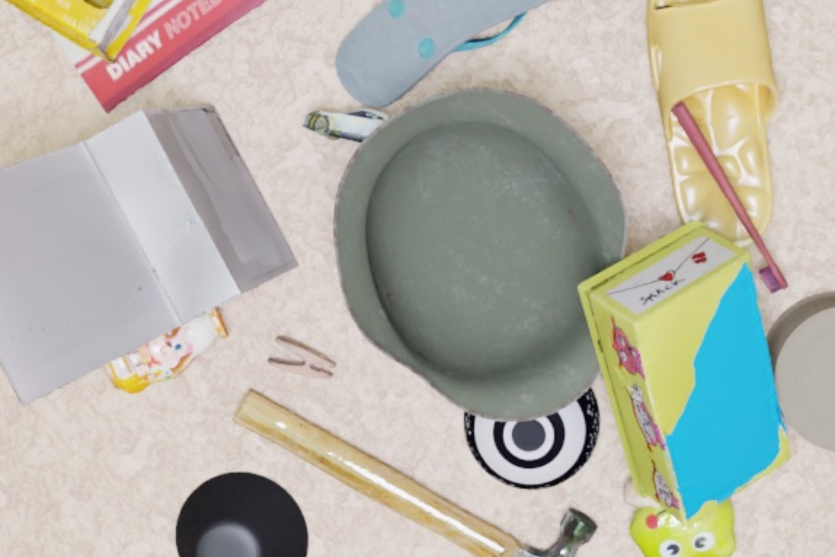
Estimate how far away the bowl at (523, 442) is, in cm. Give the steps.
Opposite edges: (466, 443), (600, 417)
Real span across the view ≈ 11.8 cm
Span in the image = √((600 − 466)² + (443 − 417)²) = 136 px
Focal length ≈ 1330 px
Depth = focal length × real span / span in the image = 1330 × 11.8 / 136 = 115.4 cm
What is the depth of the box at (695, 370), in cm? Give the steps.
Opposite edges: (654, 242), (728, 500)
Real span across the view ≈ 21.5 cm
Span in the image = √((728 − 654)² + (500 − 242)²) = 268 px
Depth = focal length × real span / span in the image = 1330 × 21.5 / 268 = 106.7 cm
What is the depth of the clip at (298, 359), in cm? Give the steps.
Opposite edges: (267, 357), (334, 376)
Real span across the view ≈ 6.2 cm
Span in the image = √((334 − 267)² + (376 − 357)²) = 70 px
Depth = focal length × real span / span in the image = 1330 × 6.2 / 70 = 117.8 cm
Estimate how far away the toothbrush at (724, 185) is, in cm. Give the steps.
Opposite edges: (675, 103), (781, 291)
Real span across the view ≈ 17.7 cm
Span in the image = √((781 − 675)² + (291 − 103)²) = 216 px
Depth = focal length × real span / span in the image = 1330 × 17.7 / 216 = 109.0 cm
